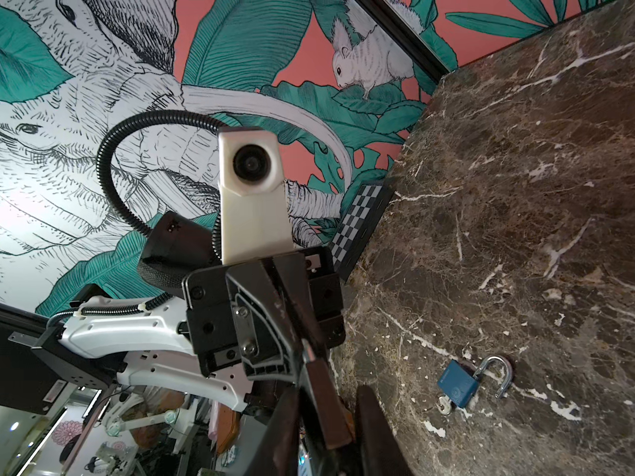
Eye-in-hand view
Between the blue padlock at (458, 385) and the spot at pixel (361, 179), what's the distance?
0.559 m
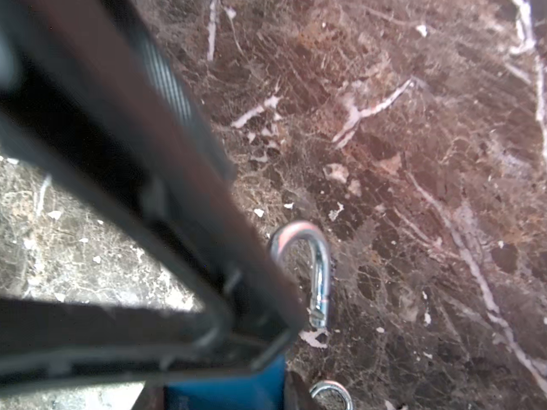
Between the spot at pixel (158, 39) and the spot at pixel (423, 107), what's the distance?
0.200 m
